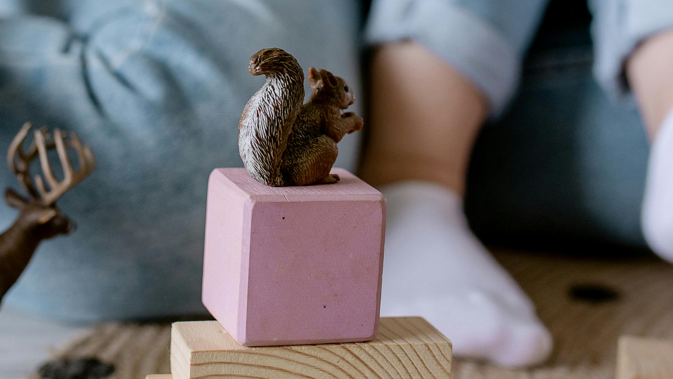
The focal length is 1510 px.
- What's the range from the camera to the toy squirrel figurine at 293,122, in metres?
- Around 0.447 m
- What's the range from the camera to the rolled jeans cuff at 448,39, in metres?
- Around 0.633 m
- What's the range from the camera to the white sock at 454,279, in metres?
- Around 0.571 m
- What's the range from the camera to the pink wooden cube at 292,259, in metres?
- Around 0.438 m
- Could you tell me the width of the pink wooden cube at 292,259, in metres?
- Around 0.052 m
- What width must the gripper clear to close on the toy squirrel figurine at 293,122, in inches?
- Around 1.4 in
